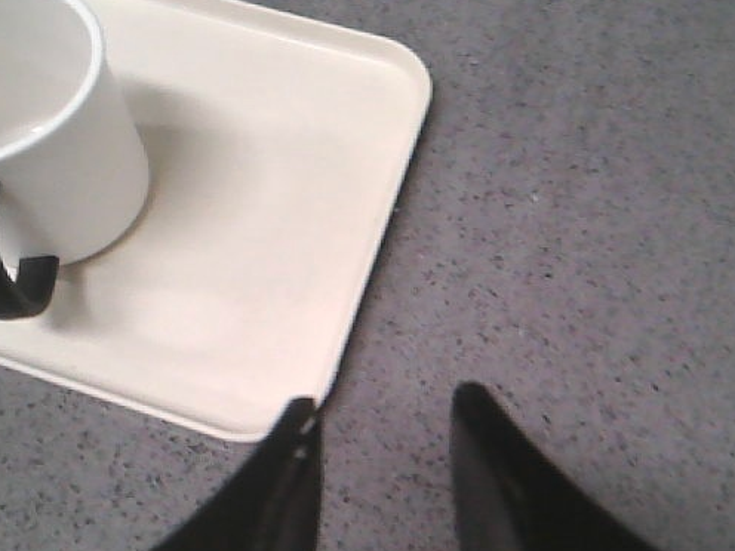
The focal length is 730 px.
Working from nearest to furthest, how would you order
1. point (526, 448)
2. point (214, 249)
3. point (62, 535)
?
point (526, 448) → point (62, 535) → point (214, 249)

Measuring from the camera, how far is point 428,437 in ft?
0.974

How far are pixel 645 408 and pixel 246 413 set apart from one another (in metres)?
0.163

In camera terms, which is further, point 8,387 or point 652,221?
point 652,221

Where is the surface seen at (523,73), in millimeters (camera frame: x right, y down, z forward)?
(84, -109, 387)

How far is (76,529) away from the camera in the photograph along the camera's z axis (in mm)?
281

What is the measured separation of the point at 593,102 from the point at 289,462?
0.334 meters

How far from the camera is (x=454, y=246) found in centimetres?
33.7

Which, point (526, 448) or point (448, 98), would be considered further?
point (448, 98)

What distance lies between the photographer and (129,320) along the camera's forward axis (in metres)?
0.315

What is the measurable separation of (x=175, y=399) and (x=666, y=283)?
220mm

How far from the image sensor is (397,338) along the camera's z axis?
31.6cm

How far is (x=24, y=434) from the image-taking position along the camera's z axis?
29.7 centimetres

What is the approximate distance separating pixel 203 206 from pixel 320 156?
6.2 cm

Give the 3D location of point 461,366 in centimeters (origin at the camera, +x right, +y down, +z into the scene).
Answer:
(4.0, 3.9, 31.0)

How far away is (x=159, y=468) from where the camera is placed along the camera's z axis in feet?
0.955

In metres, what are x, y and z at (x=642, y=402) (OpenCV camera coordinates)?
(0.114, 0.052, 0.304)

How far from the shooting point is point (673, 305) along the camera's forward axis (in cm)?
32.4

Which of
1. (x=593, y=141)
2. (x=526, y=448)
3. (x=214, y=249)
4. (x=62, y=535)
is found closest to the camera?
(x=526, y=448)

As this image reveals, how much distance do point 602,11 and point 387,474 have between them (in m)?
0.286

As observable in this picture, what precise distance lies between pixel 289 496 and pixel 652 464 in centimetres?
24.5

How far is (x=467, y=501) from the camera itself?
0.103 metres

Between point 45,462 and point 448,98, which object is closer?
point 45,462
